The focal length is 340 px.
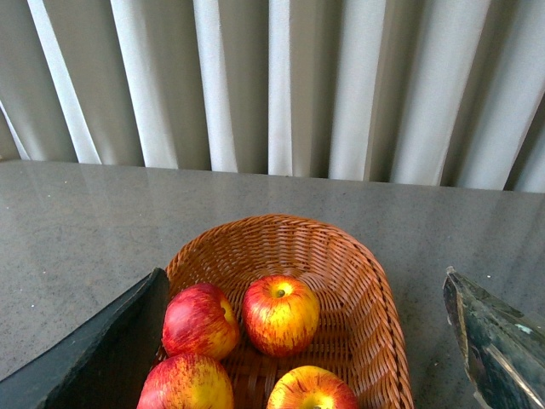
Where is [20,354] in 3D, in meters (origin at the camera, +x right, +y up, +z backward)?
(-0.260, -0.149, -0.349)

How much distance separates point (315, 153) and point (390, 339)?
0.455 metres

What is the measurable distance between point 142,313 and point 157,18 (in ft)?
2.024

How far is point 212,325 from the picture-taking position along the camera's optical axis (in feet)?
0.925

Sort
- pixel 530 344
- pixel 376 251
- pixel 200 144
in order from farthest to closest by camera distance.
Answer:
pixel 200 144 → pixel 376 251 → pixel 530 344

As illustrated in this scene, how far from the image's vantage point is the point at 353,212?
579 millimetres

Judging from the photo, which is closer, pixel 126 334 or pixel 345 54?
pixel 126 334

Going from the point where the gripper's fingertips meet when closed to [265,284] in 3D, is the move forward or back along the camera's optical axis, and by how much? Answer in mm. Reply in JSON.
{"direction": "forward", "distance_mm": 216}

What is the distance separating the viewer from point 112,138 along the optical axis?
0.722 metres

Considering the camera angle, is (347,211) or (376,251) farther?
(347,211)

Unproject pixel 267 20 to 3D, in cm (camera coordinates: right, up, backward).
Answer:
(-0.7, 32.5, -57.8)

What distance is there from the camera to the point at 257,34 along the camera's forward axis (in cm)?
58.3

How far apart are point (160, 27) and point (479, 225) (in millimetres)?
627

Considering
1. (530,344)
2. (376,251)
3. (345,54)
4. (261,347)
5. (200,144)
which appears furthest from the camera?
(200,144)

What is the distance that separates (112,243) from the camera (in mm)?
508

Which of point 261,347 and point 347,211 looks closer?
point 261,347

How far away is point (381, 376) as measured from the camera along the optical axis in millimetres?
268

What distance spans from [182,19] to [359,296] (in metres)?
0.547

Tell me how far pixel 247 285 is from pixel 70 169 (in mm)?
552

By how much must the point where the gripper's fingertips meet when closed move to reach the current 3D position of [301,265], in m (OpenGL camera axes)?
(0.028, -0.050, -0.334)

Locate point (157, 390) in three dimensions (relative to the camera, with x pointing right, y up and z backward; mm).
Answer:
(-76, -120, -224)

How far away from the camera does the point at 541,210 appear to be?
586 millimetres

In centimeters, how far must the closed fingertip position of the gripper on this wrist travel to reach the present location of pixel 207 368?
17.7

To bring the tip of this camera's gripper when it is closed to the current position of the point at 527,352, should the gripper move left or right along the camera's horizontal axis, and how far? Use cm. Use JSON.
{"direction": "right", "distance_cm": 4.4}

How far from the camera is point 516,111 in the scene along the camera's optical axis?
1.846 feet

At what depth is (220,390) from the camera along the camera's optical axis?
23.8 cm

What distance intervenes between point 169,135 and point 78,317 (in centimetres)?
39.7
